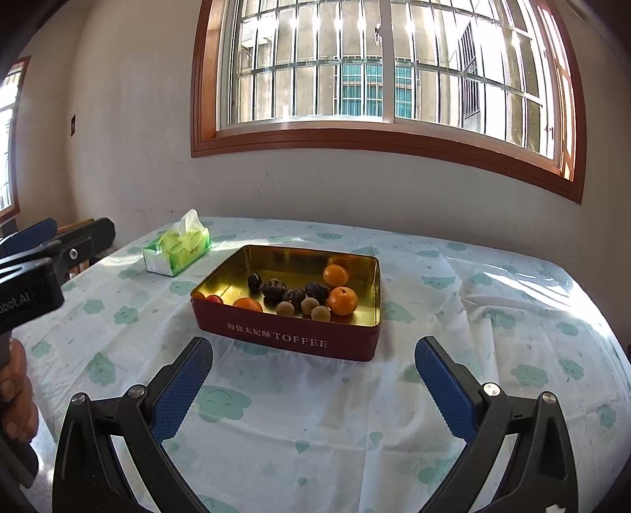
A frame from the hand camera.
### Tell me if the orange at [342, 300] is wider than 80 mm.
Nope

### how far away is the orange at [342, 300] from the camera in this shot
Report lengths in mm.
317

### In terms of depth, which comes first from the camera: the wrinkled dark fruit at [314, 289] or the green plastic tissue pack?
wrinkled dark fruit

